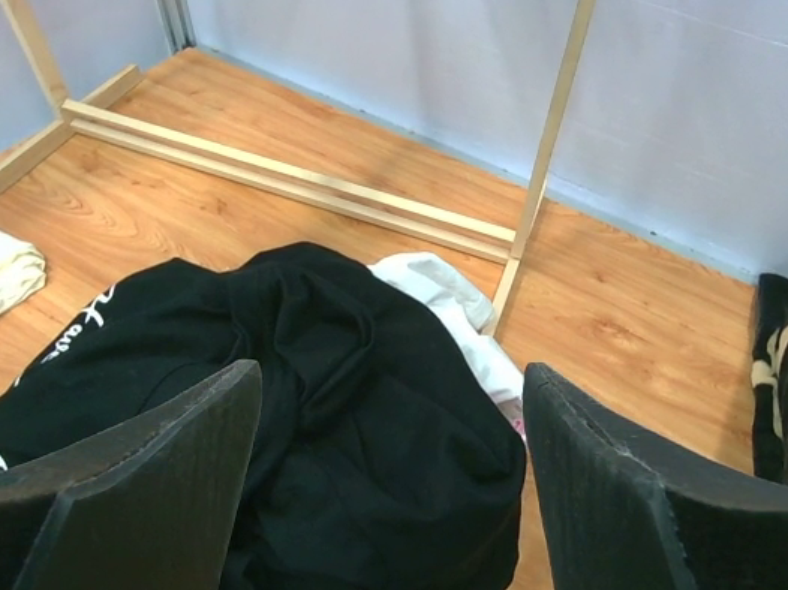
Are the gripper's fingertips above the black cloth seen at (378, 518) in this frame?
Yes.
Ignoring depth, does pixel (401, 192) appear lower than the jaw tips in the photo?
No.
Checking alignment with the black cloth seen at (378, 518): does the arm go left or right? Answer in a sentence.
I'd say left.
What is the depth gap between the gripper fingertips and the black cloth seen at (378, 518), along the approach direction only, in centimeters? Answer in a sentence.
It's 1.8 cm.
